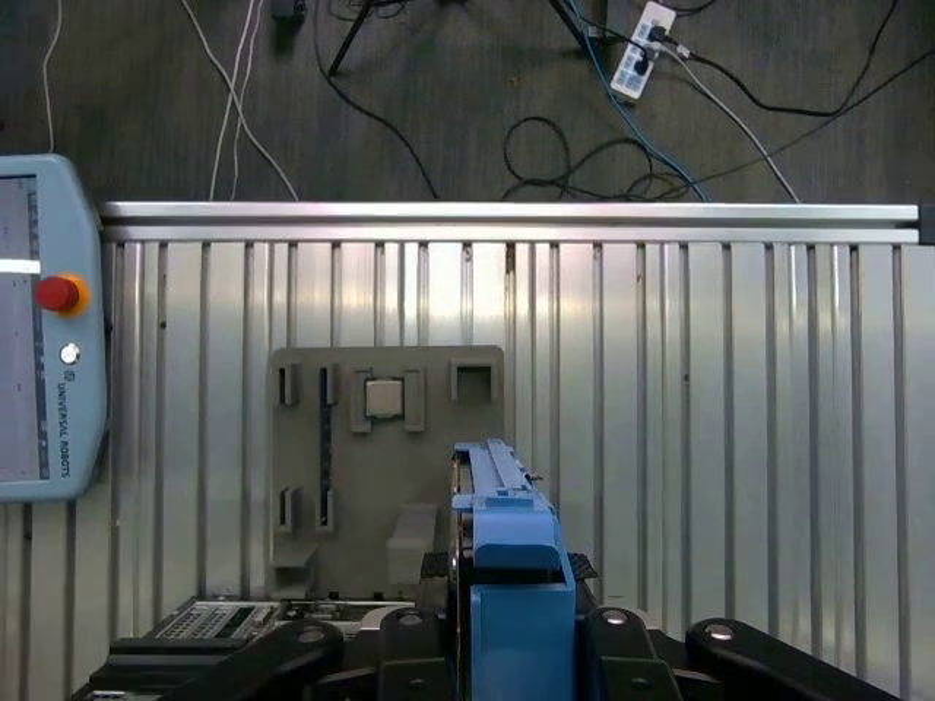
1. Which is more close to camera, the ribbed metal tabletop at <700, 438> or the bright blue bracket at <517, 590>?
The bright blue bracket.
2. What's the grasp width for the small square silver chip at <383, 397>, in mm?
32 millimetres.
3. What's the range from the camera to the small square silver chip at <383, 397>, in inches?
20.0 inches.
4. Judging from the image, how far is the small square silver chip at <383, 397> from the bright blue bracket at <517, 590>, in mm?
399 millimetres.
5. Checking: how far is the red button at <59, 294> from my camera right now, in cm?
47.0 centimetres.
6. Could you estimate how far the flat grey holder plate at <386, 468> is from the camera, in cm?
51.5 centimetres.
